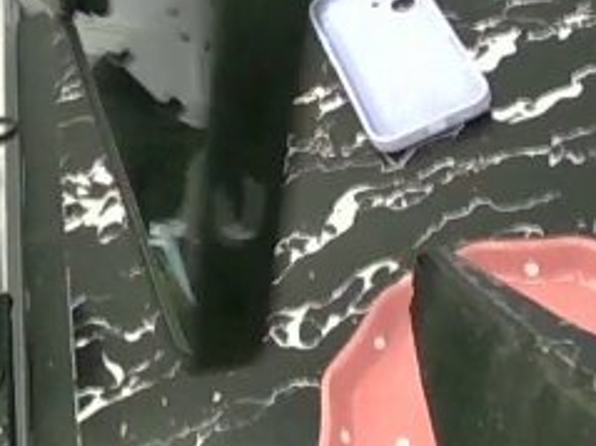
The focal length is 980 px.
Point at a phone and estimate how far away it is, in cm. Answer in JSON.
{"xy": [405, 66], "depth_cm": 61.3}
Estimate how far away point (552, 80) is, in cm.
56.9
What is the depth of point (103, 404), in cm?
54.1
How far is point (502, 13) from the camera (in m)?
0.618
